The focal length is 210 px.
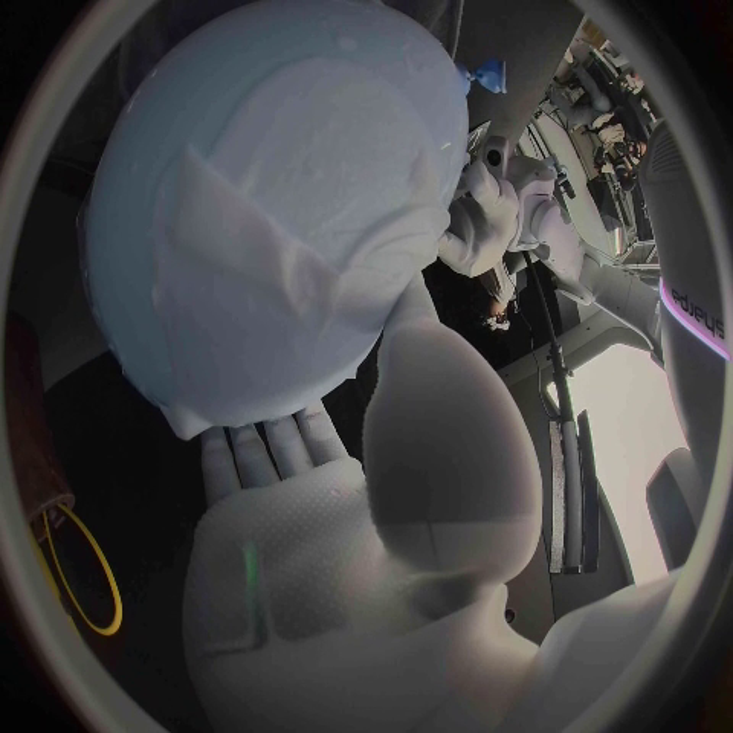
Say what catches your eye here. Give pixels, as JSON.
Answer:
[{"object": "balloon", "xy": [275, 184]}, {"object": "white sheet mask", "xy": [268, 252]}]

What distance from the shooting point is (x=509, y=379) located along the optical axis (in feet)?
6.859
